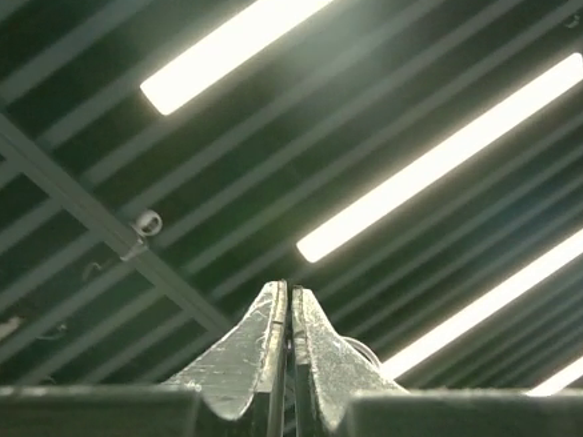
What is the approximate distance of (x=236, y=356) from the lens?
0.290 ft

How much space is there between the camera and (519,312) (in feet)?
8.014

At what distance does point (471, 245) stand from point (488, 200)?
206 millimetres

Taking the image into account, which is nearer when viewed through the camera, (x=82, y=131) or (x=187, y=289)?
(x=82, y=131)

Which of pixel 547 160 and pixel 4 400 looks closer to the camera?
pixel 4 400

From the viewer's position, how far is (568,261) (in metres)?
2.355

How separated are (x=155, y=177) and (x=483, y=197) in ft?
4.076

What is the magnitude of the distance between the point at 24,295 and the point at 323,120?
102.6 centimetres

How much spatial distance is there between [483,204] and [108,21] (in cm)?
147.7

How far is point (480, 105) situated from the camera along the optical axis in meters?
1.779

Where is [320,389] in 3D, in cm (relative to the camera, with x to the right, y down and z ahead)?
(0.4, 2.4, 7.3)

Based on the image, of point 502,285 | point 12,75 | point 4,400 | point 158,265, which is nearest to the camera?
point 4,400

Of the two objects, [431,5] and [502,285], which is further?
[502,285]

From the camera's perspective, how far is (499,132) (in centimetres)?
183.0

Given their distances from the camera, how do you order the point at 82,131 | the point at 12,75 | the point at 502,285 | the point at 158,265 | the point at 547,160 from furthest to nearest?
the point at 502,285 > the point at 547,160 > the point at 158,265 > the point at 82,131 > the point at 12,75

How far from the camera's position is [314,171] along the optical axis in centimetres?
169.3

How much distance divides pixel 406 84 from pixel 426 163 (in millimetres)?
304

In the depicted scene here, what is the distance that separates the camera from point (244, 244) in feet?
5.827

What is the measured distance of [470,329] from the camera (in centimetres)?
239.9

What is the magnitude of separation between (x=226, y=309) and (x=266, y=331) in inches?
69.95

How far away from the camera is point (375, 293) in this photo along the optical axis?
2065mm

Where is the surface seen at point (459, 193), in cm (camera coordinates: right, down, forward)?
(62.7, -9.1, 194.6)

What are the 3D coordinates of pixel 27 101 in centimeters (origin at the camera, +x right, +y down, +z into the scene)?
(-65.8, -29.1, 130.7)
